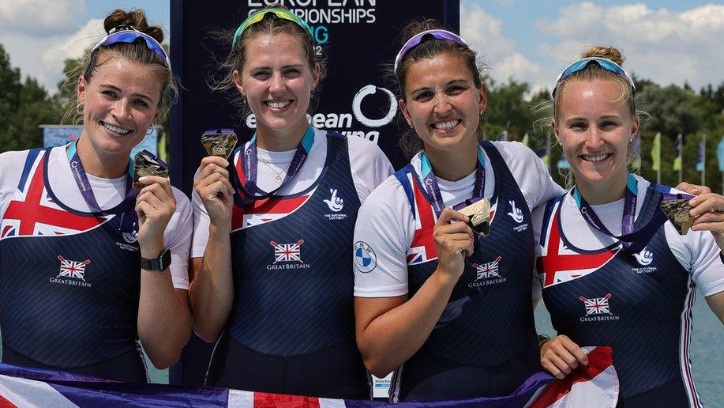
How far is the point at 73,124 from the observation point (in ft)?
12.2

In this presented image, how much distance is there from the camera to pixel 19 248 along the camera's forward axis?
126 inches

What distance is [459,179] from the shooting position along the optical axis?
10.8 feet

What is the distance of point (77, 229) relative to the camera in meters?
3.20

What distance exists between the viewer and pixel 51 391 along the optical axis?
124 inches

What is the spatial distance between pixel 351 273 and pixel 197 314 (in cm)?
64

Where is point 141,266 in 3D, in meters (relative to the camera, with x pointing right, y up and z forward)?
(-0.84, -0.24, 3.11)

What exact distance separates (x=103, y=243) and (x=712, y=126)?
7873cm

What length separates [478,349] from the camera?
10.5 feet

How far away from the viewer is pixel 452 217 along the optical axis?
9.53ft

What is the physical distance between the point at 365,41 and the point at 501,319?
2.23 m

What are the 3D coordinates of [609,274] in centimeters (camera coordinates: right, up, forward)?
(94, -27, 309)

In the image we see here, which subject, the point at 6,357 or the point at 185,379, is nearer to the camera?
the point at 6,357

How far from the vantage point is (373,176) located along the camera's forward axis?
3.41 meters

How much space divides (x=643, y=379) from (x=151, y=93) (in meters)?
2.22

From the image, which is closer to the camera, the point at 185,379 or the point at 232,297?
the point at 232,297

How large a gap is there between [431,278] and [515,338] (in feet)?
1.76

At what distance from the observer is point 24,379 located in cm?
315

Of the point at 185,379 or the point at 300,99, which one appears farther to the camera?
the point at 185,379

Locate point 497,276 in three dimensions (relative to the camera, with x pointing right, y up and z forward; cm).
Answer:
(52, -28, 317)

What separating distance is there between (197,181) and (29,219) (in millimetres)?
698
